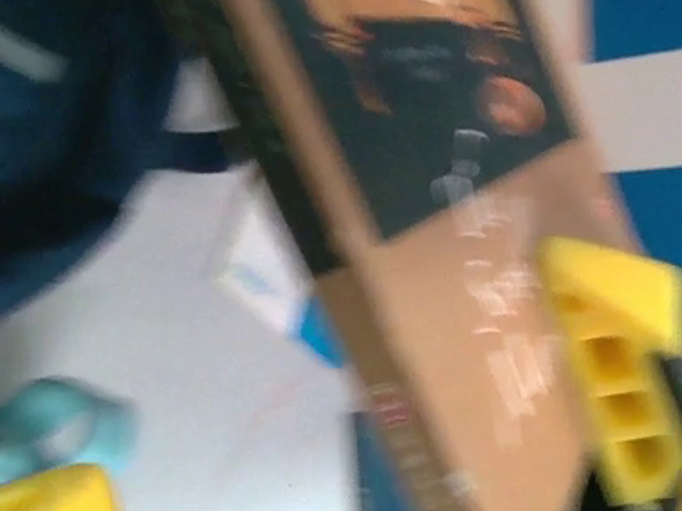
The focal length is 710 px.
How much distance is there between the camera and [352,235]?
0.390ft

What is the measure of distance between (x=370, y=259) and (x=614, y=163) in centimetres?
59.7

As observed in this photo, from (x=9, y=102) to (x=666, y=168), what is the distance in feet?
1.89

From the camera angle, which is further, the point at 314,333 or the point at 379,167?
the point at 314,333

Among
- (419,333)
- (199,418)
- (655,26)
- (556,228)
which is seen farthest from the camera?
(655,26)

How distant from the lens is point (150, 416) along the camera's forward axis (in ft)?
1.12

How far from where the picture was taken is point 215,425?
0.38 meters

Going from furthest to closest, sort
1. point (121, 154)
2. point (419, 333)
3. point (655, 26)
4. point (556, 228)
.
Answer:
point (655, 26), point (121, 154), point (556, 228), point (419, 333)

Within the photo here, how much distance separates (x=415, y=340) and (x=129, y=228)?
9.45 inches

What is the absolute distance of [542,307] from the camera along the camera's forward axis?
0.16 meters

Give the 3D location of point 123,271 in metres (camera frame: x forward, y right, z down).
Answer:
(0.331, -0.099, 0.007)

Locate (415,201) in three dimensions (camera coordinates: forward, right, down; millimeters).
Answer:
(137, 15, -11)

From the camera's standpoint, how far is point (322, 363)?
1.539ft

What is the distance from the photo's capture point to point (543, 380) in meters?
0.15

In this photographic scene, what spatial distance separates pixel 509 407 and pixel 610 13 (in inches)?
25.09

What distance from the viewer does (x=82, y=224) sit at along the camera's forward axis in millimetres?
234

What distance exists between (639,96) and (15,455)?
61.0cm

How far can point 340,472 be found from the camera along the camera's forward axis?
0.48 meters

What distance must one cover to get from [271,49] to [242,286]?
291 millimetres

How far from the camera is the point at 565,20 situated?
690 mm

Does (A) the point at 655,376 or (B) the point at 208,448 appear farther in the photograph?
(B) the point at 208,448

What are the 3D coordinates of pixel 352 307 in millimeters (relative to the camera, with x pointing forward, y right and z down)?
(120, 2, 9)

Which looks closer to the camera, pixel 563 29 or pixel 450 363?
pixel 450 363
